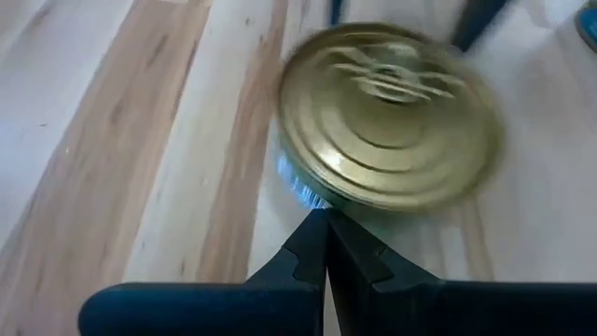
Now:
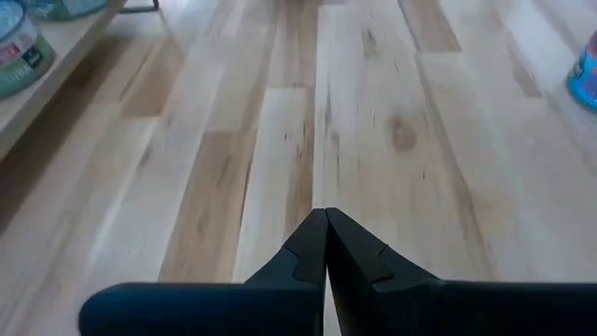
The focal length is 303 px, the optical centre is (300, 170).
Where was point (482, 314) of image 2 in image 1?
on the gripper
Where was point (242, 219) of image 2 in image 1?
[176, 113]
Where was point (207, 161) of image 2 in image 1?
[136, 35]
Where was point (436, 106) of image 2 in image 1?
[434, 18]
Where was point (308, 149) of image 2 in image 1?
[275, 41]
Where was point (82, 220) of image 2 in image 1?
out of view
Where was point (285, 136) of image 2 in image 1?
[247, 21]
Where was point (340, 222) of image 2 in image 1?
on the gripper
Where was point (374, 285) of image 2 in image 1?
on the gripper
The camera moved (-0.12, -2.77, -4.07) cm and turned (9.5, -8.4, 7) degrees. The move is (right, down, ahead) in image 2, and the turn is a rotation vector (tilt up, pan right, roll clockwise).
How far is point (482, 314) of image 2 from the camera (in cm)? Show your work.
Same point in image 1: it moves with the camera, so can't triangulate
Depth ~ 3.6 cm
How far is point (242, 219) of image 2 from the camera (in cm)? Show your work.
Same point in image 1: (176, 113)
Lens distortion: small
Corrected for the turn = (176, 113) rotated by (-9.5, 8.4, -7) degrees = (224, 177)
Shift in y = 177 - 219 = -42 px
Pixels from centre = 177 - 170 = 7 px
Depth = (focal length * move down - pixels from centre * move ahead) / shift = (303 * (-2.77) - 7 * (-4.07)) / (-42) = (-839.31 - (-28.49)) / (-42) = -810.82 / (-42) = 19.3 cm
